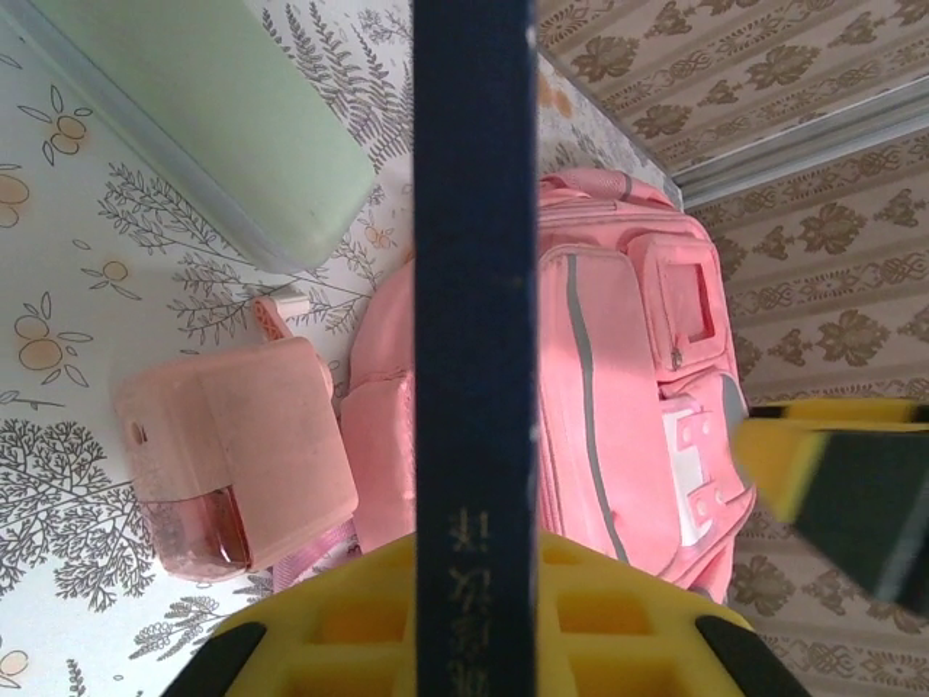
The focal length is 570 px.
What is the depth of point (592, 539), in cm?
31.6
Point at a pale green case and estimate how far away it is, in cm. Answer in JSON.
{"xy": [219, 118], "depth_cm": 22.6}
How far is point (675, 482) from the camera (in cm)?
40.7
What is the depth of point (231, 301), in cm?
26.0
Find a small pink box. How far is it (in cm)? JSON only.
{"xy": [240, 465], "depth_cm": 19.3}
